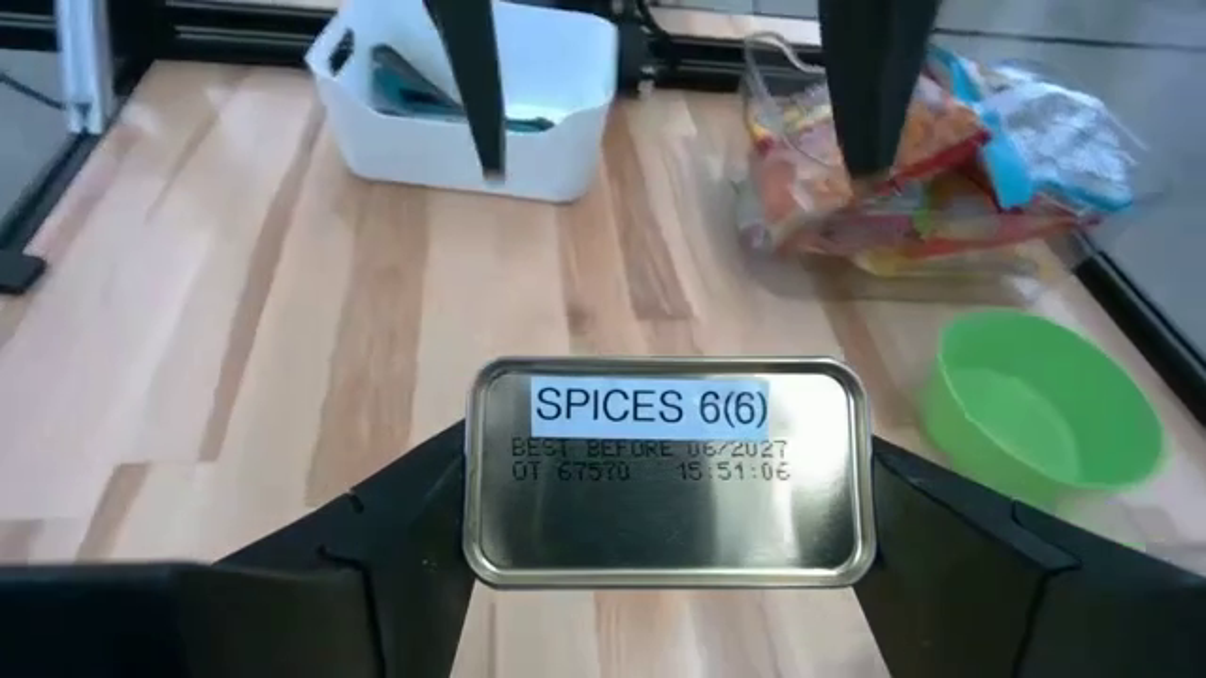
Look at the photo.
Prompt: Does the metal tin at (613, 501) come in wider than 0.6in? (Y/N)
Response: Y.

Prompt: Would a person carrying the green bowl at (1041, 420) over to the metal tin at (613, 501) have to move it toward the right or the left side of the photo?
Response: left

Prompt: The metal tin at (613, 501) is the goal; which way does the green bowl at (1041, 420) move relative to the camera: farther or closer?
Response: closer

